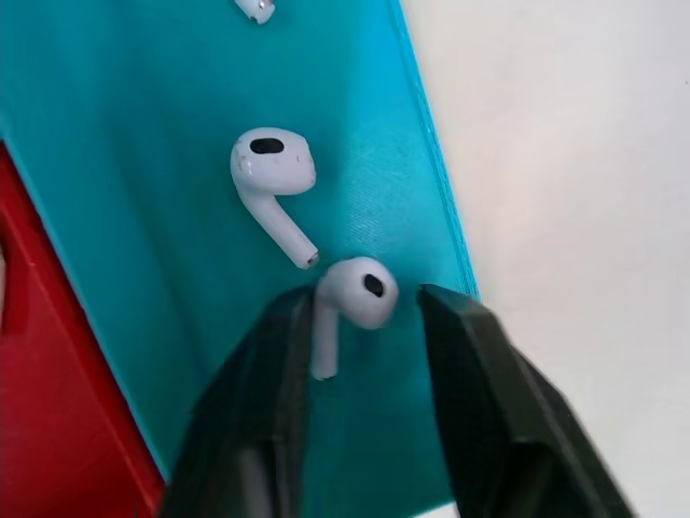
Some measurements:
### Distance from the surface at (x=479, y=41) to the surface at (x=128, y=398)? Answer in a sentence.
The distance of the surface at (x=128, y=398) from the surface at (x=479, y=41) is about 4.5 inches.

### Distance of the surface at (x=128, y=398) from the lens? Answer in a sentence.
Seen from the camera, the surface at (x=128, y=398) lies at a depth of 3.5 inches.

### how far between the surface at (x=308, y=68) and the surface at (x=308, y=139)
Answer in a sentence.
The distance from the surface at (x=308, y=68) to the surface at (x=308, y=139) is 0.6 inches.

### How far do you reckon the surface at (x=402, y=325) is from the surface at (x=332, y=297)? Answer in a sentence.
The surface at (x=332, y=297) lies at a distance from the surface at (x=402, y=325) of about 0.8 inches.

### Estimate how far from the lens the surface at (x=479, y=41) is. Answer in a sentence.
The distance between the lens and the surface at (x=479, y=41) is 4.1 inches.

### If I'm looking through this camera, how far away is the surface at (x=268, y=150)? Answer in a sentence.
The depth at the surface at (x=268, y=150) is 3.5 inches.

